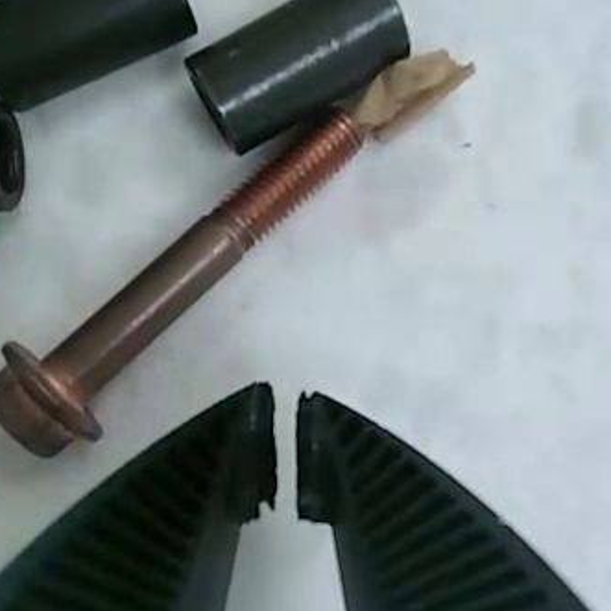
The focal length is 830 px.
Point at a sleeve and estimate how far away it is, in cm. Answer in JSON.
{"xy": [296, 52], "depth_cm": 13.6}
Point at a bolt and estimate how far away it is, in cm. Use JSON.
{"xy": [174, 285], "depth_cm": 13.7}
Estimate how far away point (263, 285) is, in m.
0.15
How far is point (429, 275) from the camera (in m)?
0.15
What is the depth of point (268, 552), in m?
0.14
